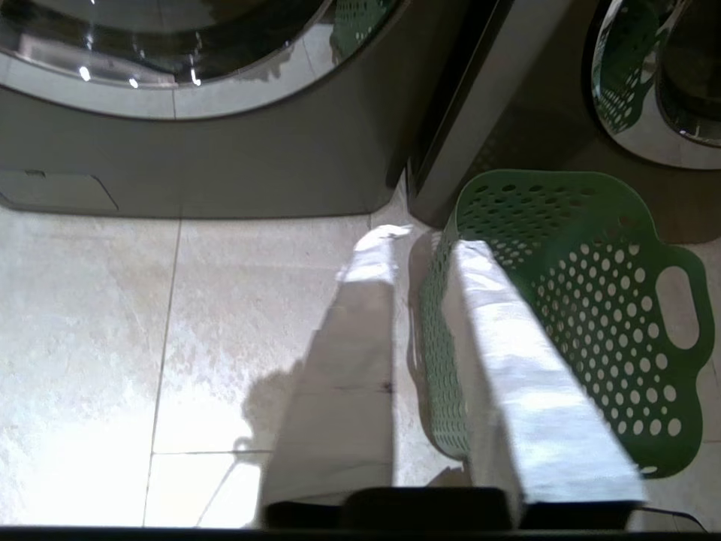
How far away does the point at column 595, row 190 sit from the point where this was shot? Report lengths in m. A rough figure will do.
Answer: 0.68 meters
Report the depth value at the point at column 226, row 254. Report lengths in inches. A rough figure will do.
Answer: 34 inches
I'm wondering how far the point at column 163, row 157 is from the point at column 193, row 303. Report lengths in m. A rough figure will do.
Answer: 0.25 meters
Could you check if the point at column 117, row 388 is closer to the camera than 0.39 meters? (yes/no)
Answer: no
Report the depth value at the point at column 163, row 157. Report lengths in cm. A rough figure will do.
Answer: 68 centimeters
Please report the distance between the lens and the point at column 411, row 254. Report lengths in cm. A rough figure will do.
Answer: 91 centimeters
